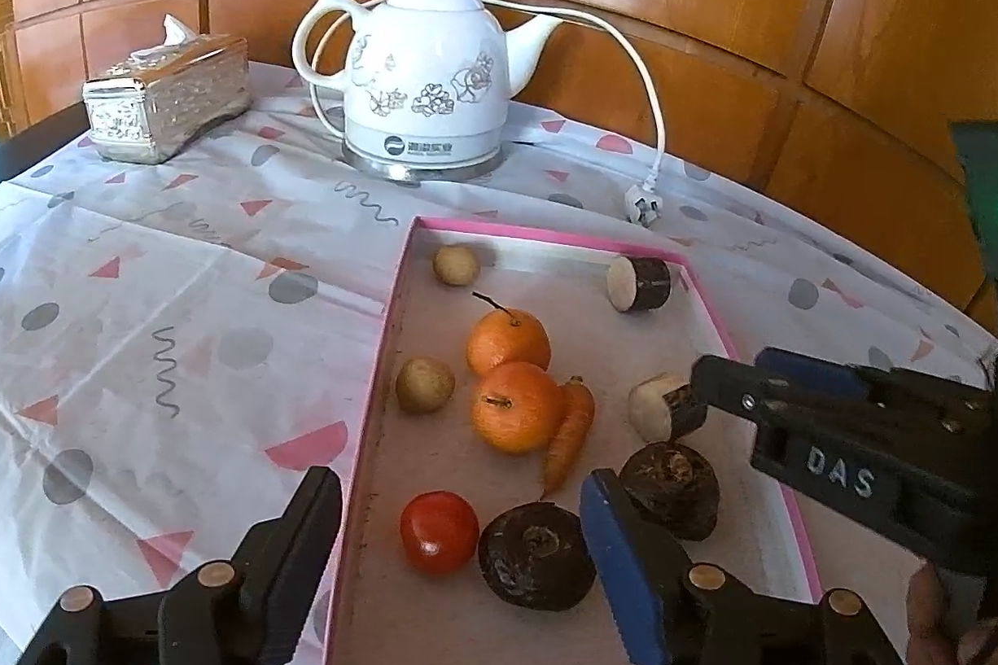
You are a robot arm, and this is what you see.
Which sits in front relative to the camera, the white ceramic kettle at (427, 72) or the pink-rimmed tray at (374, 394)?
the pink-rimmed tray
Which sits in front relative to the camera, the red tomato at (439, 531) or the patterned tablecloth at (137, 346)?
the red tomato
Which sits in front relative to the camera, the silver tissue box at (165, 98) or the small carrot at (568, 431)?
the small carrot
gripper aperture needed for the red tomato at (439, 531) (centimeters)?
2.9 cm
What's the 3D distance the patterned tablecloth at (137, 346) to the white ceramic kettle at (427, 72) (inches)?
11.1 in
